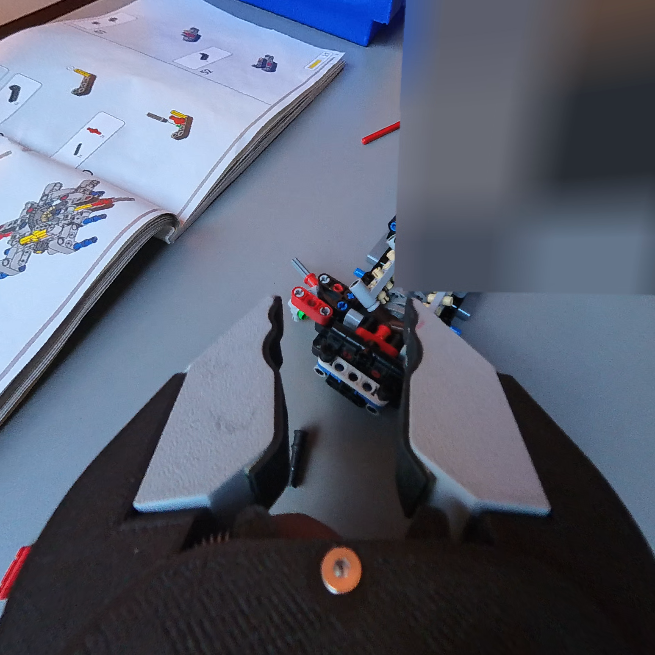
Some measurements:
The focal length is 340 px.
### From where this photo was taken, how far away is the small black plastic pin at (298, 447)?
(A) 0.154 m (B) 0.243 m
A

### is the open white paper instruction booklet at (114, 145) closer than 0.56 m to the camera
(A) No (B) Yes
B

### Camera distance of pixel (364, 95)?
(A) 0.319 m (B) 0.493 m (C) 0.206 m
A

